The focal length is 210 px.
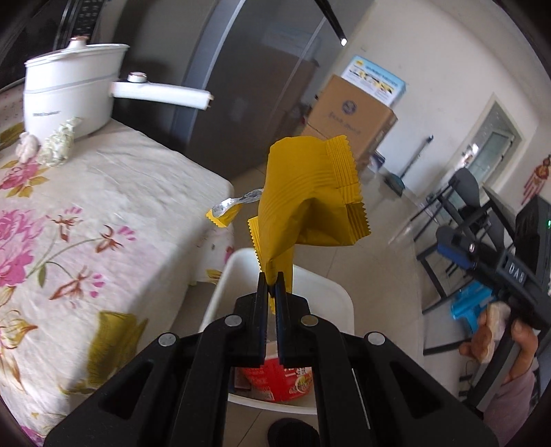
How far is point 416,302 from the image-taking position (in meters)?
0.894

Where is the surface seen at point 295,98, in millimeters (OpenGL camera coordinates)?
(108, 571, -812)

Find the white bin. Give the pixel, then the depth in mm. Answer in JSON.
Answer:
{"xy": [240, 264], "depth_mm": 326}

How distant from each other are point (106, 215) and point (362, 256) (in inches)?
38.62

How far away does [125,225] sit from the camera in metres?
0.202

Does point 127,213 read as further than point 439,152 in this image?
No

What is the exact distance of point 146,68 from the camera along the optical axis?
0.388 meters

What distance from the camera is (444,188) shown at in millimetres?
1342

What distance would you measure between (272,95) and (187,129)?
0.356 meters

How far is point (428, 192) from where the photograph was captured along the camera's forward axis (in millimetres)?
2061

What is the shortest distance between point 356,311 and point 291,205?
0.753 meters

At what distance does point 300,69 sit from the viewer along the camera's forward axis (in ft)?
2.098

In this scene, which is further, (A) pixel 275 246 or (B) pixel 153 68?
(B) pixel 153 68

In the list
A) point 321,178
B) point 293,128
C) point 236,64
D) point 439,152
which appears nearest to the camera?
point 321,178

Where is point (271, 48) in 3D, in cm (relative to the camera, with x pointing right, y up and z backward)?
(0.2, 48.1, -42.2)

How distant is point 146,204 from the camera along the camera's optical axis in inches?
9.26

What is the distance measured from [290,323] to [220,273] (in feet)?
1.151

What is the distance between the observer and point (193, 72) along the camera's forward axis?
1.158ft
